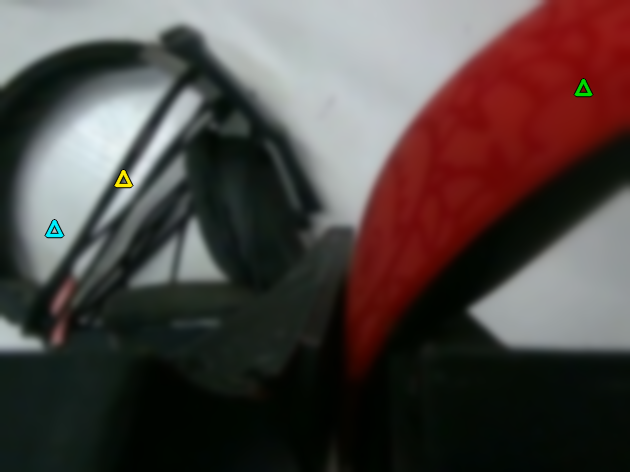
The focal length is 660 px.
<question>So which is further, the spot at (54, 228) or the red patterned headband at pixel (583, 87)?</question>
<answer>The spot at (54, 228).</answer>
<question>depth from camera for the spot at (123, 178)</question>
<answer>Approximately 33.3 cm.</answer>
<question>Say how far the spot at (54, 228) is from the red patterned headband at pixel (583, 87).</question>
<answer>Approximately 35.8 cm.</answer>
